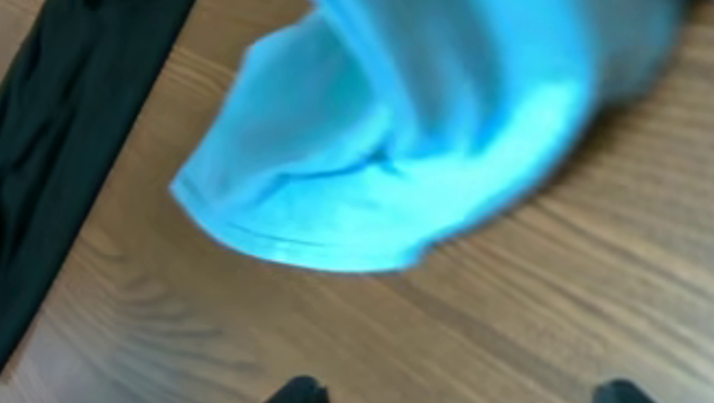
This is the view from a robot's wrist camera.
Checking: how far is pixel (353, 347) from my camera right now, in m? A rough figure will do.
Around 0.41m
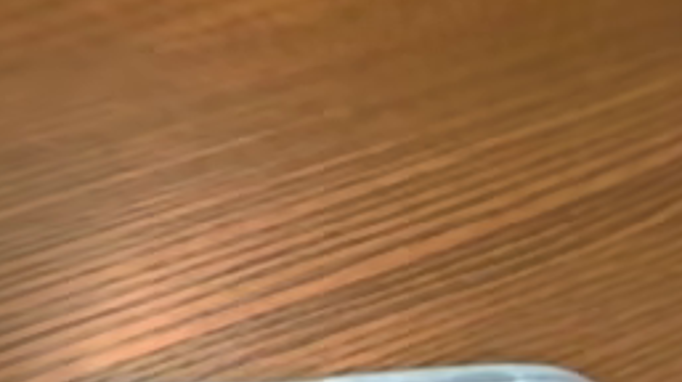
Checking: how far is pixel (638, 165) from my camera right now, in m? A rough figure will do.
Around 0.28m
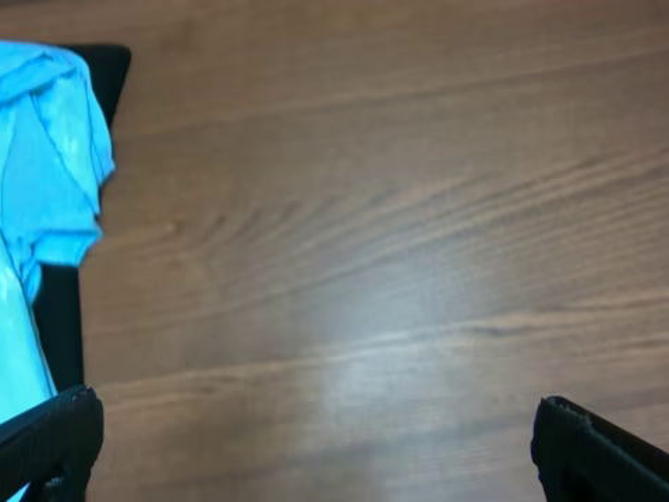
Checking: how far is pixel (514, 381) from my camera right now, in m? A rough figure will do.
Around 0.34m
